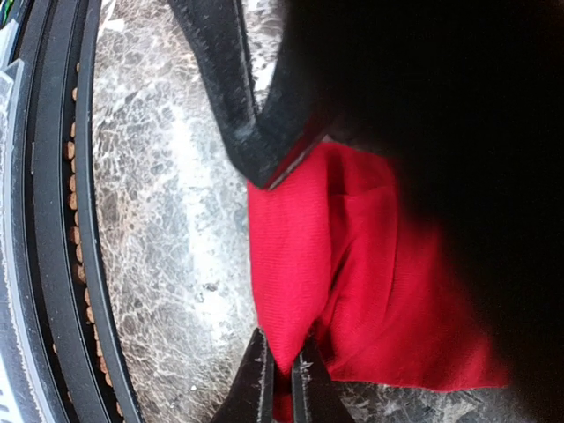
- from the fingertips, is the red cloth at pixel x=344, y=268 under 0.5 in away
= No.
